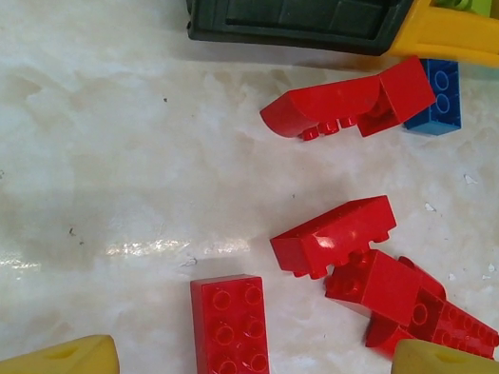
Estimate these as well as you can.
Q: In a horizontally flipped copy of this image, which side of the flat red brick near (229, 345) would the blue brick near (434, 95) be on, left or right?
A: Left
Q: A stop to keep the blue brick near (434, 95) from being dragged toward the gripper should go on which side of the blue brick near (434, 95), left or right, in the camera's view?
A: Left
